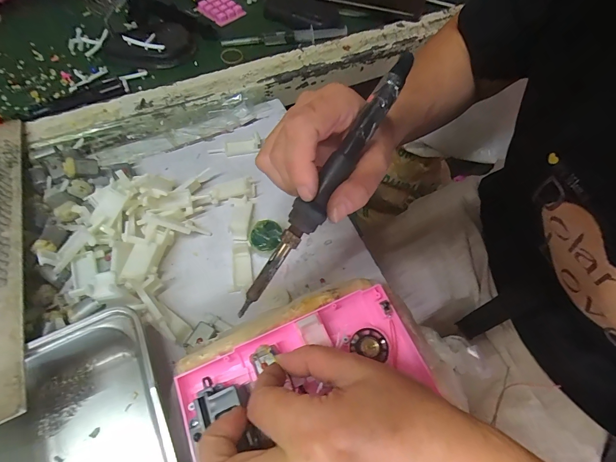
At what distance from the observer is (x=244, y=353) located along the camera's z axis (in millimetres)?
237

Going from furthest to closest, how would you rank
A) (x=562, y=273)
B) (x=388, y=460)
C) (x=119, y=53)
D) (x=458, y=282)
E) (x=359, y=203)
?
(x=119, y=53) → (x=458, y=282) → (x=562, y=273) → (x=359, y=203) → (x=388, y=460)

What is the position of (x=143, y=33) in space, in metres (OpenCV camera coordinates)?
(-0.221, -0.266, 0.432)

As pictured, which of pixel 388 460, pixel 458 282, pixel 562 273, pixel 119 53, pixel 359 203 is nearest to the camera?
pixel 388 460

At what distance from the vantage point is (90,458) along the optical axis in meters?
0.229

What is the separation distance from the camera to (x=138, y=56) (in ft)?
1.355

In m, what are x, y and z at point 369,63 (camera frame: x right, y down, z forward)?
(0.085, -0.233, 0.444)

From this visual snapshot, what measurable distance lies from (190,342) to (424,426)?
0.181m

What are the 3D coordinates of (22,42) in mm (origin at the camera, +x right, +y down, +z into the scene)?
(-377, -248, 423)

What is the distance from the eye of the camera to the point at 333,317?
251mm

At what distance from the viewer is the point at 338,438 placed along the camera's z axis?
0.143 m

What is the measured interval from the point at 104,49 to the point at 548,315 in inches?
23.79

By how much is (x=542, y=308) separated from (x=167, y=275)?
0.358 m

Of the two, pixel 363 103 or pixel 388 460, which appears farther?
pixel 363 103

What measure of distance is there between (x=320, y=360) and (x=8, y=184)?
319 mm

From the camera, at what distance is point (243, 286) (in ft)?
0.956

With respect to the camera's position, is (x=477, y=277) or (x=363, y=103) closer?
(x=363, y=103)

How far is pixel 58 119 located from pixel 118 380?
0.955 feet

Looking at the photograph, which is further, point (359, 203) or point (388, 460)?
point (359, 203)

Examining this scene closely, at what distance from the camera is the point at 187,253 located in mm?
306

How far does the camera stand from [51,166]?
12.83 inches

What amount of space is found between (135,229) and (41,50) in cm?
32.7

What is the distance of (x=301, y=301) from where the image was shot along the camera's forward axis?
246 mm
